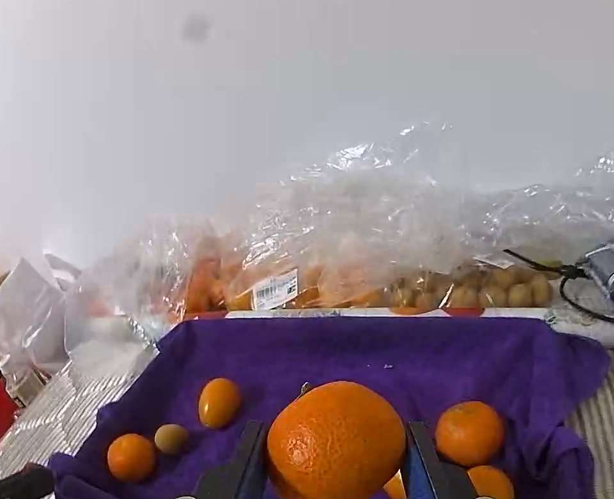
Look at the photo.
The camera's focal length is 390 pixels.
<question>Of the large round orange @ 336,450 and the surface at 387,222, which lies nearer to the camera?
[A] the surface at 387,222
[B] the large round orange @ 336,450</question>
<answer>[B] the large round orange @ 336,450</answer>
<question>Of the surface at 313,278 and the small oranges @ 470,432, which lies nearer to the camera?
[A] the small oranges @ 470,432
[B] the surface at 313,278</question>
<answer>[A] the small oranges @ 470,432</answer>
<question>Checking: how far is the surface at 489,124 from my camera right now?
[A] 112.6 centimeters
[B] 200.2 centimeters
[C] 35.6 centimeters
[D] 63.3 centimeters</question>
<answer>[C] 35.6 centimeters</answer>
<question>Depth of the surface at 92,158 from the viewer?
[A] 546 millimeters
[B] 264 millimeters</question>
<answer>[A] 546 millimeters</answer>
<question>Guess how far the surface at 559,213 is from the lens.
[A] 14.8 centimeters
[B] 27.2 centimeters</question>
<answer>[B] 27.2 centimeters</answer>
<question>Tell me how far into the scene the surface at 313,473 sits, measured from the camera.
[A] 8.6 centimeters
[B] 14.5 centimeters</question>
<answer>[A] 8.6 centimeters</answer>
